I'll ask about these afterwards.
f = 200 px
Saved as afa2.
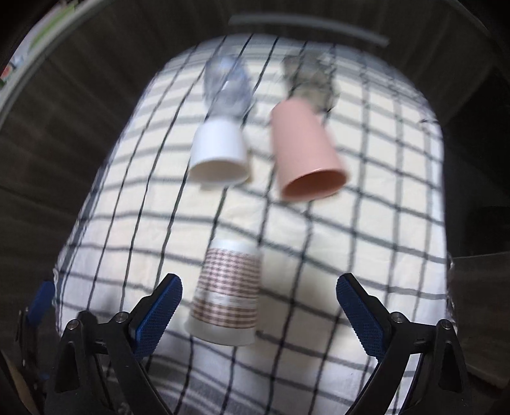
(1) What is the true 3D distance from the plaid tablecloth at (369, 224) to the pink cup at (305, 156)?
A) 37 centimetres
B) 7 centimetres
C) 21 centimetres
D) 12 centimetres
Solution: D) 12 centimetres
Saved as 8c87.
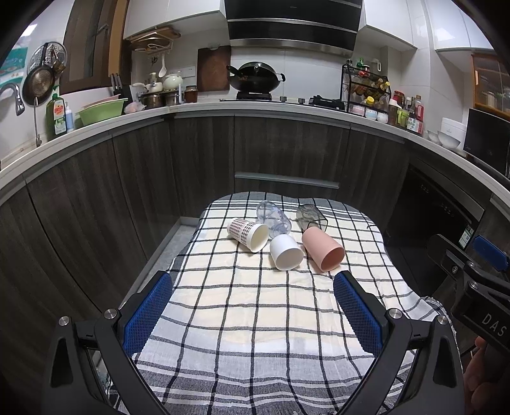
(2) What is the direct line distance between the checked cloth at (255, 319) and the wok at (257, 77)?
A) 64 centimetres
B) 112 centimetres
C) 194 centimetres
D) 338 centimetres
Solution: B) 112 centimetres
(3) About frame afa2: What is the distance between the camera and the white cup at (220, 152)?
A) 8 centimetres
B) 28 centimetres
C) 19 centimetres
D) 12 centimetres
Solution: C) 19 centimetres
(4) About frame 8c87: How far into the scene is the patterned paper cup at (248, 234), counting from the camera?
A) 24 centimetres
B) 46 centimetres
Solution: B) 46 centimetres
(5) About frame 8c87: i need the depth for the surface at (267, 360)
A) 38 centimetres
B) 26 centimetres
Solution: B) 26 centimetres
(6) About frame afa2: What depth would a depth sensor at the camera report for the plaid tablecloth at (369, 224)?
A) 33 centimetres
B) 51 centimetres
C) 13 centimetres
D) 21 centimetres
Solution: D) 21 centimetres
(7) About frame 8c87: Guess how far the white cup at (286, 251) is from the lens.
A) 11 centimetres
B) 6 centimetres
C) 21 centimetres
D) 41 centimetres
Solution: D) 41 centimetres
